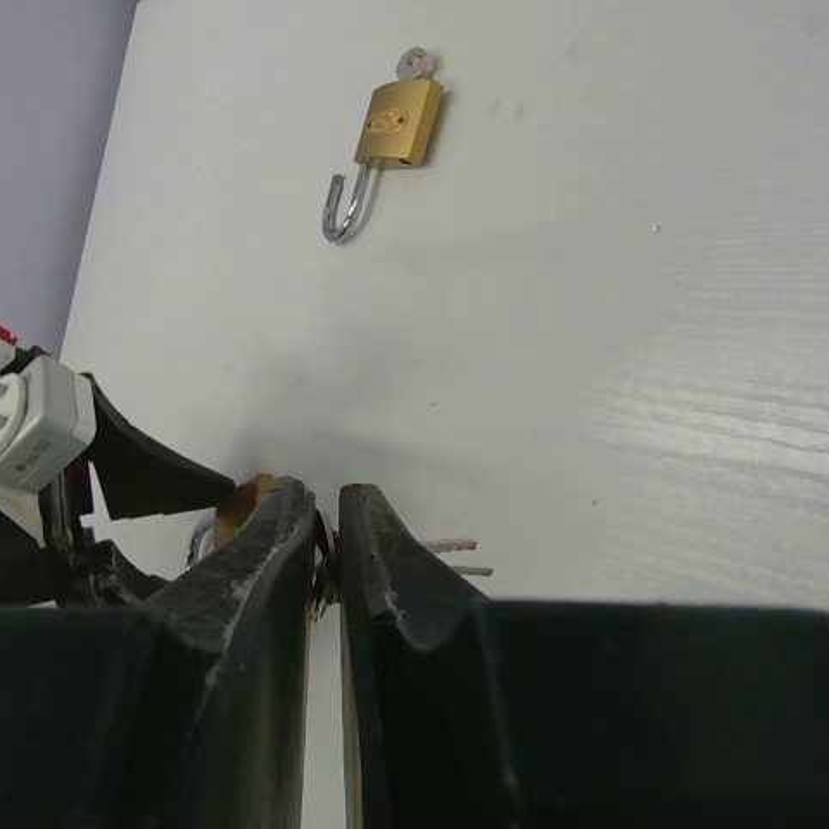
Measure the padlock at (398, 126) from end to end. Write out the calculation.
Physical size ≈ 4.3 cm
Endpoints: (387, 166), (412, 79)
Apparent size = √((412 − 387)² + (166 − 79)²) = 91 px
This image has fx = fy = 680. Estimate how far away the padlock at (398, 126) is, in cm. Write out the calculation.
Depth = focal length × physical size ÷ apparent size = 680 × 4.3 ÷ 91 = 32.1 cm
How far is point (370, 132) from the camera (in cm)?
35.3
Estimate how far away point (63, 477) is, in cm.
30.6
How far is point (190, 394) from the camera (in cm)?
50.1
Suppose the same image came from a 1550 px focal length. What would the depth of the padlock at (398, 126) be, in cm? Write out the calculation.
Depth = focal length × physical size ÷ apparent size = 1550 × 4.3 ÷ 91 = 73.2 cm
